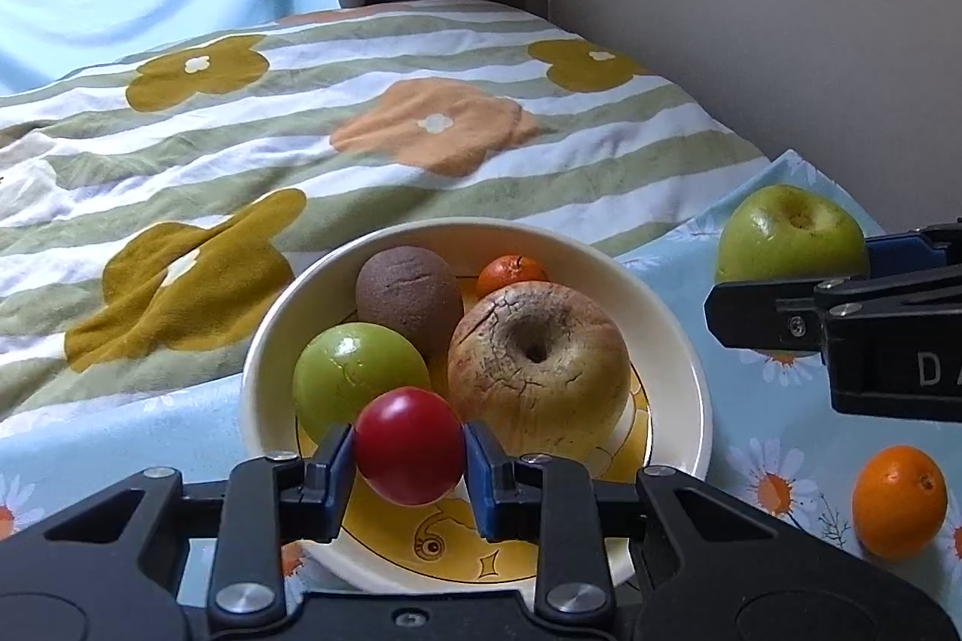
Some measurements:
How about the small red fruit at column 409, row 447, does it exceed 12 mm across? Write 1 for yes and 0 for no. 1
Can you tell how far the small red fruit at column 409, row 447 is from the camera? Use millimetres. 136 mm.
